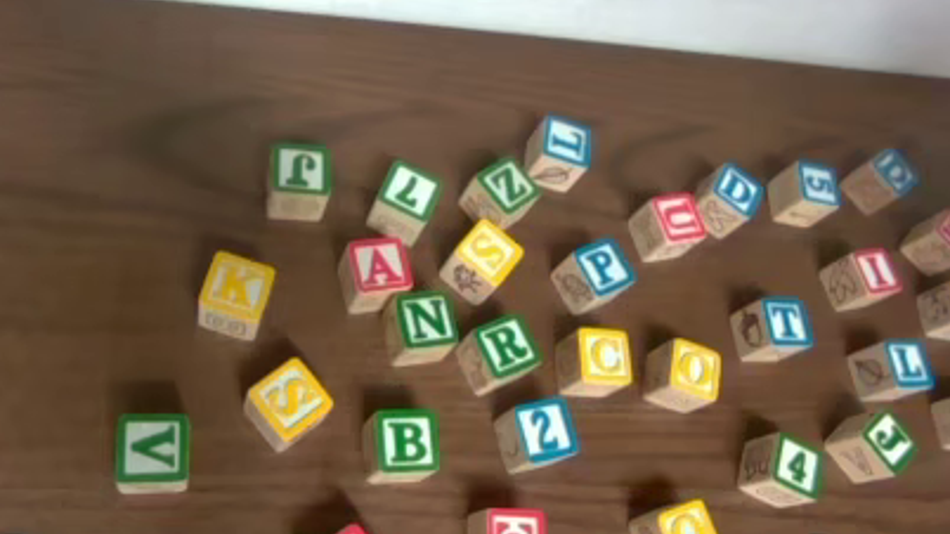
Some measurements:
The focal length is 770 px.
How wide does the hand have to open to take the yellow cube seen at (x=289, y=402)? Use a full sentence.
A grasp on the yellow cube seen at (x=289, y=402) requires a jaw opening of about 35 millimetres.
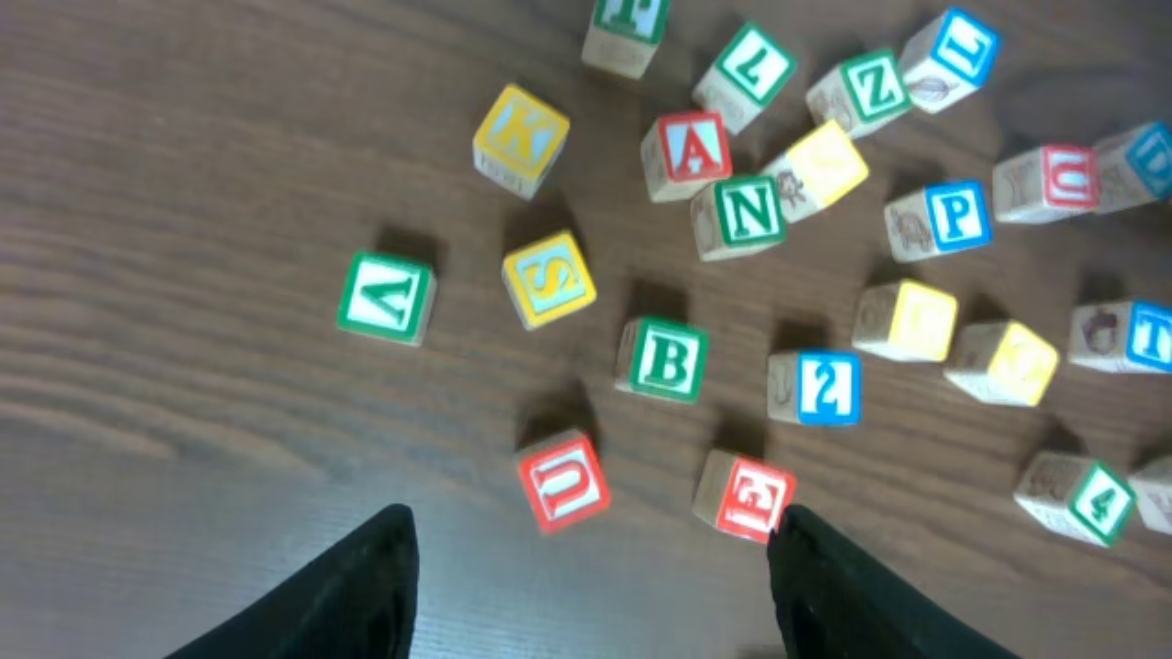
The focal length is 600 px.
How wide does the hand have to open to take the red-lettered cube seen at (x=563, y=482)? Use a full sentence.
A grasp on the red-lettered cube seen at (x=563, y=482) requires a jaw opening of about 31 millimetres.
